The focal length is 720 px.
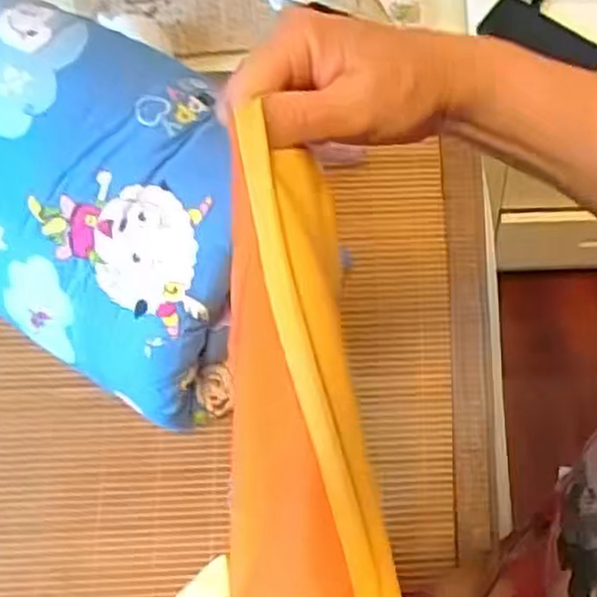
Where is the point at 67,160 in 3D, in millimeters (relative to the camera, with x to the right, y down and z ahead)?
(-210, -120, 785)

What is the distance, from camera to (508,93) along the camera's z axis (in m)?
0.37

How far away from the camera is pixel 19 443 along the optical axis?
93.2 centimetres

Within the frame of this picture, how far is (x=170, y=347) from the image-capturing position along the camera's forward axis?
30.03 inches

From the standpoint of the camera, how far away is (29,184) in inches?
31.27

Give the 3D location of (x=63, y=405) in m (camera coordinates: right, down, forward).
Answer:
(-0.278, 0.139, 0.938)

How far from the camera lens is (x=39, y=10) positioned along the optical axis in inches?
32.36

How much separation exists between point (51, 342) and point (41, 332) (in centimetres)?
1.5

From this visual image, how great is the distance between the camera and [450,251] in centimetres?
89.5

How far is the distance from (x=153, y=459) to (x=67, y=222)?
0.29 meters

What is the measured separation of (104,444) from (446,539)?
1.412 ft

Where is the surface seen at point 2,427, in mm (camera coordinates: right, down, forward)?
(-352, 168, 945)

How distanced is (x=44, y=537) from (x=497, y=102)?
744 millimetres

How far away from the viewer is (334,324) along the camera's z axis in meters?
0.31

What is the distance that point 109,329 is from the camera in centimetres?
78.2

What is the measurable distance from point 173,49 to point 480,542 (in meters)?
0.80

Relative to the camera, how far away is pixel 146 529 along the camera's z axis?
858mm
